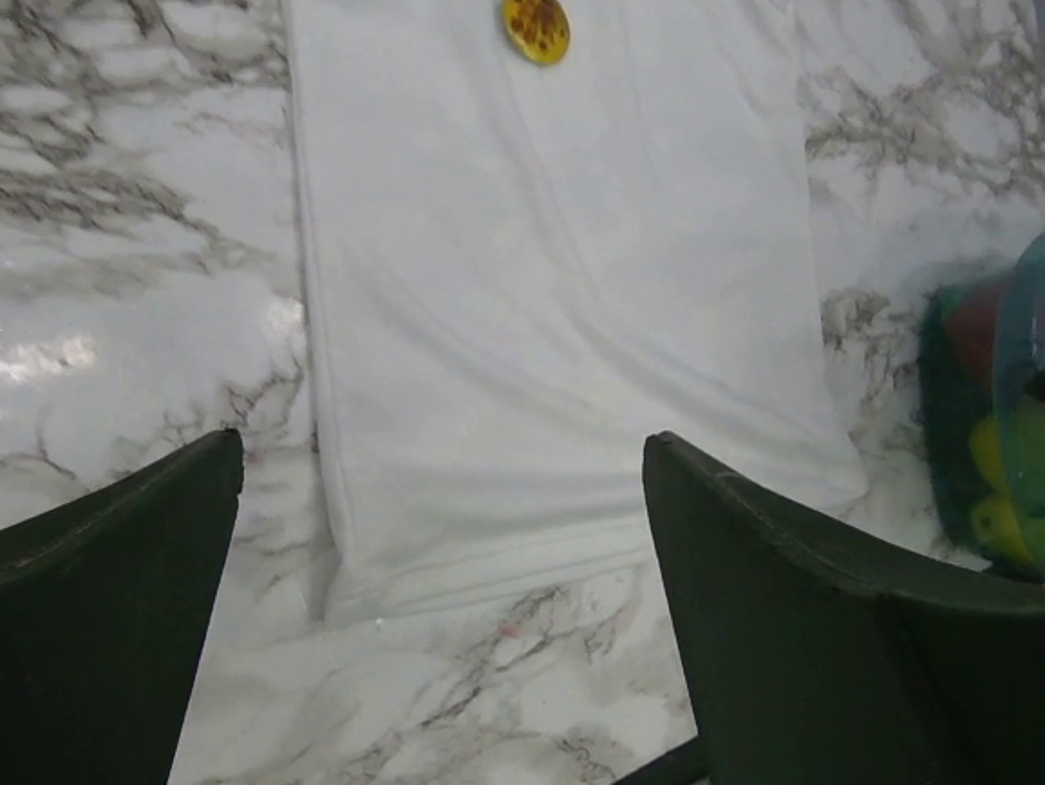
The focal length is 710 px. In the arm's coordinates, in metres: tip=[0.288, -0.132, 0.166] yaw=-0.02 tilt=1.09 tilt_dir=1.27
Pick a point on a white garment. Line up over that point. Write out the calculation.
White garment: pixel (561, 255)
Where the gripper would land: (275, 455)
Gap right in the image ~ 0.137 m
Gap up in the image ~ 0.100 m
Image right, in the arm's axes = (cos(yaw), sin(yaw)) = (cos(-0.02), sin(-0.02)) = (1.000, -0.020)
Image up, in the arm's axes = (-sin(yaw), cos(yaw)) = (0.020, 1.000)
Move = gap right * image right + gap up * image up = 0.137 * (1.000, -0.020) + 0.100 * (0.020, 1.000) = (0.139, 0.097) m
New position = tip + move = (0.288, -0.132) + (0.139, 0.097) = (0.427, -0.035) m
Length of the move = sqrt(0.139**2 + 0.097**2) = 0.169 m
Lined up before the move (within 0.02 m)? 0.169 >= 0.02, so no
